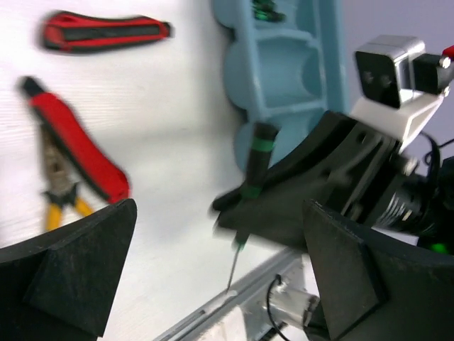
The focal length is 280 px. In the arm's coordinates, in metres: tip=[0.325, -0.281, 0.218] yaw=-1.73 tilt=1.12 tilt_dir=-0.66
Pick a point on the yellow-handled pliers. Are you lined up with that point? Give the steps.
Yellow-handled pliers: pixel (62, 192)
Where the gripper would land if lowered straight down: (85, 192)
Offset right in the image: about -0.025 m
Offset up in the image: about 0.002 m
Image right, in the arm's axes = (cos(yaw), sin(yaw)) = (cos(-1.73), sin(-1.73)) = (-0.159, -0.987)
Image up, in the arm's axes = (-sin(yaw), cos(yaw)) = (0.987, -0.159)
Move = offset right * image right + offset up * image up = -0.025 * (-0.159, -0.987) + 0.002 * (0.987, -0.159) = (0.006, 0.024) m
Target = tip + move = (0.325, -0.281) + (0.006, 0.024) = (0.331, -0.257) m
Distance to move = sqrt(0.006^2 + 0.024^2) = 0.025 m
Lined up (within 0.02 m)? 0.025 >= 0.02, so no
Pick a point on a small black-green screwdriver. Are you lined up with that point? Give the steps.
Small black-green screwdriver: pixel (265, 133)
Where the gripper would land if lowered straight down: (85, 192)
Offset right in the image: about 0.040 m
Offset up in the image: about 0.043 m
Image right, in the arm's axes = (cos(yaw), sin(yaw)) = (cos(-1.73), sin(-1.73)) = (-0.159, -0.987)
Image up, in the arm's axes = (-sin(yaw), cos(yaw)) = (0.987, -0.159)
Move = offset right * image right + offset up * image up = 0.040 * (-0.159, -0.987) + 0.043 * (0.987, -0.159) = (0.036, -0.046) m
Target = tip + move = (0.325, -0.281) + (0.036, -0.046) = (0.361, -0.327) m
Distance to move = sqrt(0.036^2 + (-0.046)^2) = 0.058 m
Lined up (within 0.02 m)? 0.058 >= 0.02, so no
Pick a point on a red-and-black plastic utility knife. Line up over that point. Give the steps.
Red-and-black plastic utility knife: pixel (68, 32)
Where the gripper would land if lowered straight down: (85, 192)
Offset right in the image: about -0.025 m
Offset up in the image: about 0.160 m
Image right, in the arm's axes = (cos(yaw), sin(yaw)) = (cos(-1.73), sin(-1.73)) = (-0.159, -0.987)
Image up, in the arm's axes = (-sin(yaw), cos(yaw)) = (0.987, -0.159)
Move = offset right * image right + offset up * image up = -0.025 * (-0.159, -0.987) + 0.160 * (0.987, -0.159) = (0.162, -0.001) m
Target = tip + move = (0.325, -0.281) + (0.162, -0.001) = (0.487, -0.282) m
Distance to move = sqrt(0.162^2 + (-0.001)^2) = 0.162 m
Lined up to begin with (within 0.02 m)? 0.162 >= 0.02, so no
